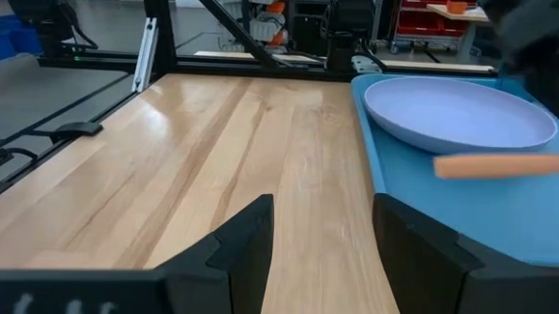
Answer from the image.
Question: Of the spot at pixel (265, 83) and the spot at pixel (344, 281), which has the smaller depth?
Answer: the spot at pixel (344, 281)

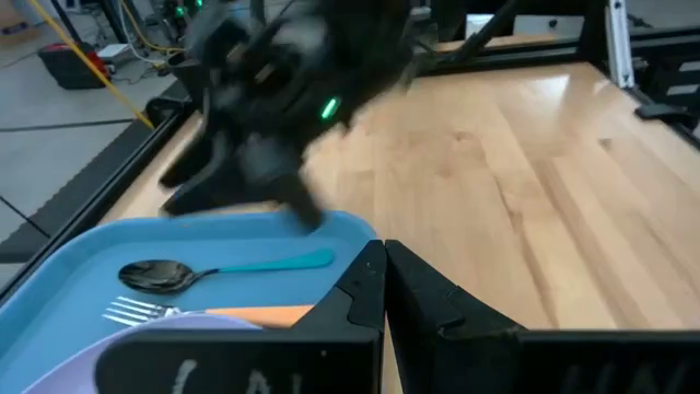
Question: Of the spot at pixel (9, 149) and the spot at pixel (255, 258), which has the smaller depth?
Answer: the spot at pixel (255, 258)

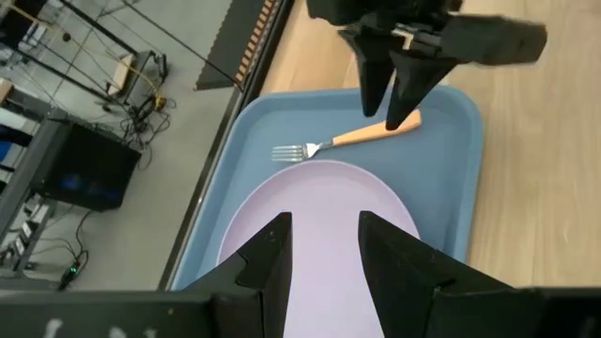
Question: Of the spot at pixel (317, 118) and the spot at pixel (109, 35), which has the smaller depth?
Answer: the spot at pixel (317, 118)

